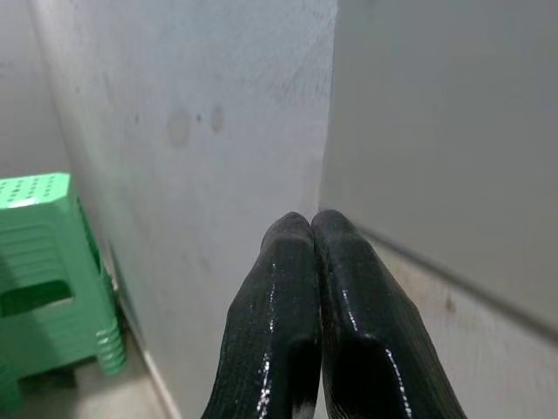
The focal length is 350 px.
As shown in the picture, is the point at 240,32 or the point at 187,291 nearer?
the point at 240,32

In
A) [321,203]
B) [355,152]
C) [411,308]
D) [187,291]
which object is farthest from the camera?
[187,291]

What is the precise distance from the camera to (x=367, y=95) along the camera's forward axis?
0.177m

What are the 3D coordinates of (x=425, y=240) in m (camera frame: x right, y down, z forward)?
(0.069, 0.016, 0.168)

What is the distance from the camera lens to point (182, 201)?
461 millimetres

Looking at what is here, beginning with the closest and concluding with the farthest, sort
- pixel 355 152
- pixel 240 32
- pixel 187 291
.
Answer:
pixel 355 152 → pixel 240 32 → pixel 187 291

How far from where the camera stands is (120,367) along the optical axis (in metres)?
1.063

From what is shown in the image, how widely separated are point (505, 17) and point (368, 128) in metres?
0.072

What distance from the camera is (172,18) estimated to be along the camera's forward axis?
0.357 metres

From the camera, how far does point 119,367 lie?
41.69 inches

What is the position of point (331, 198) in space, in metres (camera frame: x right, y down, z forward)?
(0.031, -0.005, 0.218)

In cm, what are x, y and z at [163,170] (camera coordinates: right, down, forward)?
(-16.6, -5.0, 49.8)

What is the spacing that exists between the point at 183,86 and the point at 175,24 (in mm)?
59

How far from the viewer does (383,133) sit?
17.3cm

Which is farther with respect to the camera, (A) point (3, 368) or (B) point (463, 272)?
(A) point (3, 368)

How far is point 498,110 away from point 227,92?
0.715 feet

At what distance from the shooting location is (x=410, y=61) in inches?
6.01

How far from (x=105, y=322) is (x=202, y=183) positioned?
0.825 meters

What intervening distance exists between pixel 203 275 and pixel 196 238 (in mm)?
50

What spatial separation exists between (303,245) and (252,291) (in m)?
0.016

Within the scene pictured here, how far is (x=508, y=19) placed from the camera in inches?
4.72

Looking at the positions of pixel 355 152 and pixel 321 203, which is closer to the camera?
pixel 355 152

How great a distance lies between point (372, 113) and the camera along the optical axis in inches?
6.95
